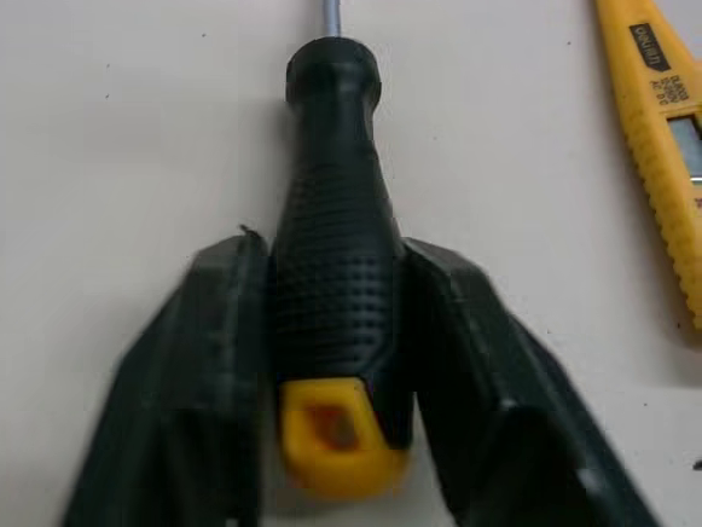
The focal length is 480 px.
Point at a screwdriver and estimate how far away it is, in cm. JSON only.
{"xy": [337, 249], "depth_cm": 8.0}
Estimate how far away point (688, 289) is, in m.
0.099
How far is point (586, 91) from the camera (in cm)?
12.6
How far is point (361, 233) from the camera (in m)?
0.081
